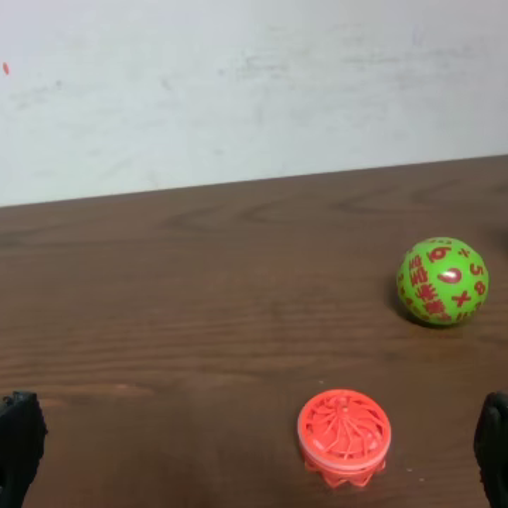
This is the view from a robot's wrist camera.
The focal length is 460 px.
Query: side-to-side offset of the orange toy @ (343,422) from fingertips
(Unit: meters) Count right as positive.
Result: 0.053
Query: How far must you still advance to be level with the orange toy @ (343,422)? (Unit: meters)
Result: 0.121
